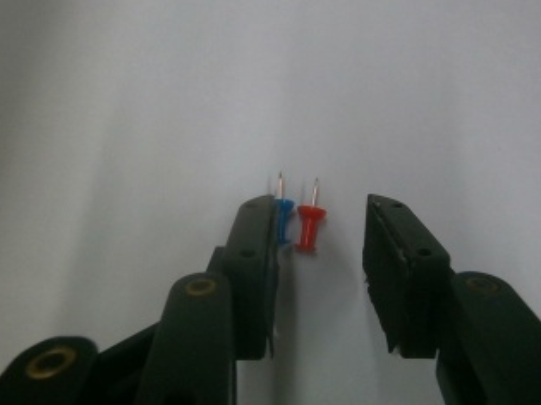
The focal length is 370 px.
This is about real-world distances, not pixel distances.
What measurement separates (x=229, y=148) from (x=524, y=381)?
98 millimetres

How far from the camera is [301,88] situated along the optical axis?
0.131 metres

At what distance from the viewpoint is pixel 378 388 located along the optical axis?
0.104 metres

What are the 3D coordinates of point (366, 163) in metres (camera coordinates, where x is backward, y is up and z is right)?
(-0.124, 0.013, 0.033)

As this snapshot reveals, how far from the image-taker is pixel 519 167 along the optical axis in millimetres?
128

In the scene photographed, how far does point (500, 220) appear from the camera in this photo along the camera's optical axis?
0.122 m

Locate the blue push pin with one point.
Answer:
(284,210)

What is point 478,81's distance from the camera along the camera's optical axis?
0.451 feet

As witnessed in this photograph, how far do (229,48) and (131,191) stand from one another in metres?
0.062

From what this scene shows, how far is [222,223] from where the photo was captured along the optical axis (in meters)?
0.115

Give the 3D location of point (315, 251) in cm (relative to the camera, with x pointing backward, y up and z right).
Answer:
(-11.4, -1.5, 1.4)

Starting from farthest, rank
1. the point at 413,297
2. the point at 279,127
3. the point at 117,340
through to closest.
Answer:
1. the point at 279,127
2. the point at 117,340
3. the point at 413,297

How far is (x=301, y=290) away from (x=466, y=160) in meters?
0.074

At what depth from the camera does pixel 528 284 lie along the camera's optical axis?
0.116 meters

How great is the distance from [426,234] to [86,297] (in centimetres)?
9.2

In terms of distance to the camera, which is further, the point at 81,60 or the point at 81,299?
the point at 81,60

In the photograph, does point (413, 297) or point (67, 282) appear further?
point (67, 282)

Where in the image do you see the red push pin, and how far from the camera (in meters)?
[310,229], 0.113 meters

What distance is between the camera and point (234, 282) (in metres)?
0.071
